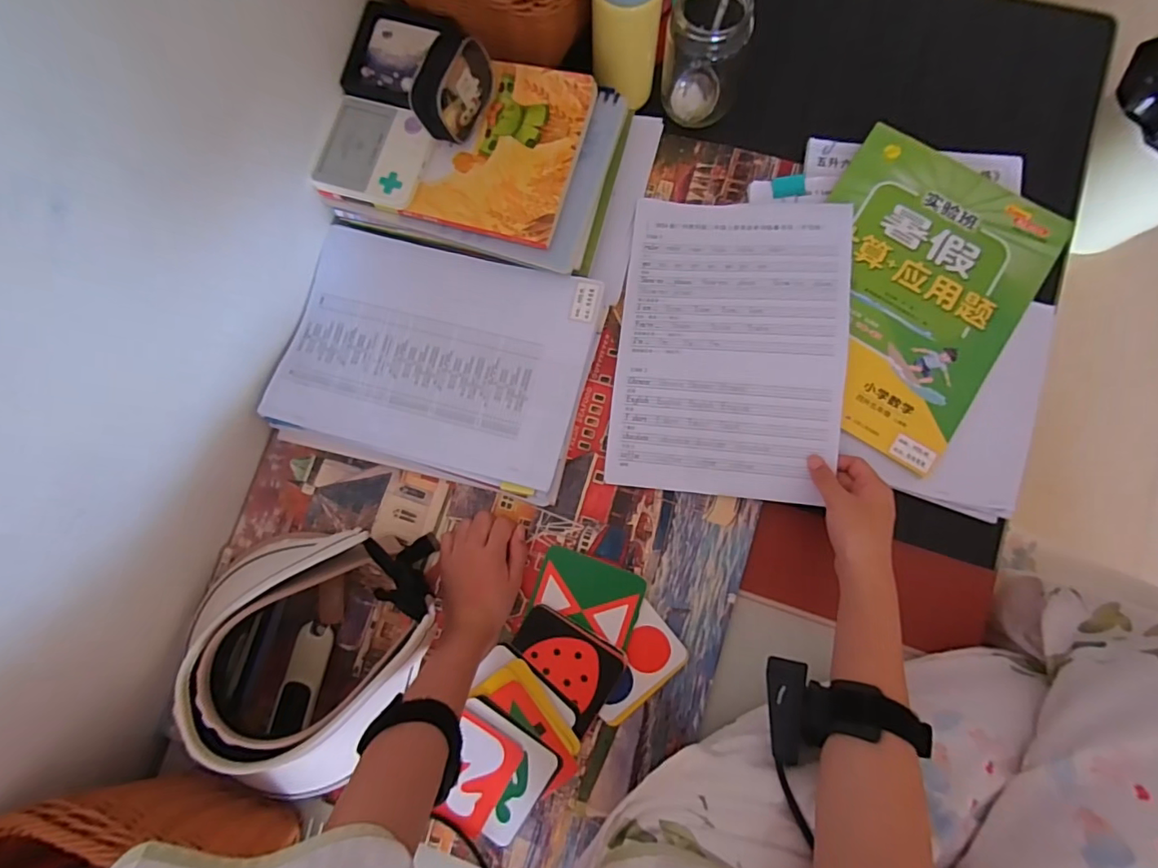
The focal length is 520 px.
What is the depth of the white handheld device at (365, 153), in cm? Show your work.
Edges: (394, 107), (356, 200)
True size ≈ 9.8 cm
Size in the image = √((394 − 356)² + (200 − 107)²) = 100 px
Depth = focal length × true size / size in the image = 520 × 9.8 / 100 = 51.0 cm
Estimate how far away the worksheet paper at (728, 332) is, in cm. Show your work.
Edges: (728, 205), (728, 496)
True size ≈ 28.2 cm
Size in the image = 496 − 205 = 291 px
Depth = focal length × true size / size in the image = 520 × 28.2 / 291 = 50.4 cm
